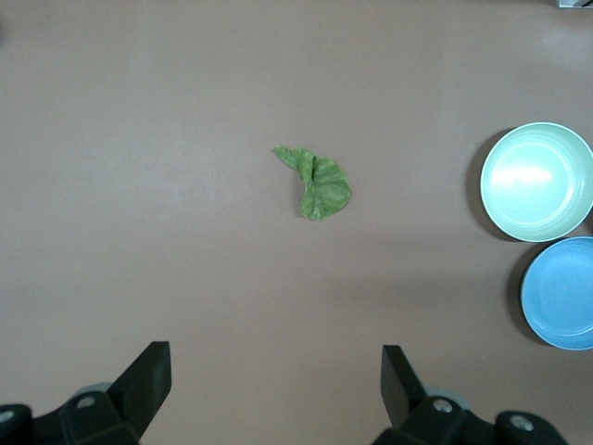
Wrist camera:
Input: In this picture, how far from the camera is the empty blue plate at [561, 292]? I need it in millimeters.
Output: I'd estimate 631 mm.
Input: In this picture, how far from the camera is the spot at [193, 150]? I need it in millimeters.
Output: I'd estimate 606 mm.
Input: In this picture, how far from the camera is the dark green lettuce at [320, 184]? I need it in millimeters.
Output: I'd estimate 606 mm.
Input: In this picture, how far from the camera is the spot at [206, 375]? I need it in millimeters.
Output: I'd estimate 630 mm.
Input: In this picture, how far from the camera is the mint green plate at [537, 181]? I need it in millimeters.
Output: I'd estimate 615 mm.
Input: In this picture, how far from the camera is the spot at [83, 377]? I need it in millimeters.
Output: I'd estimate 626 mm.
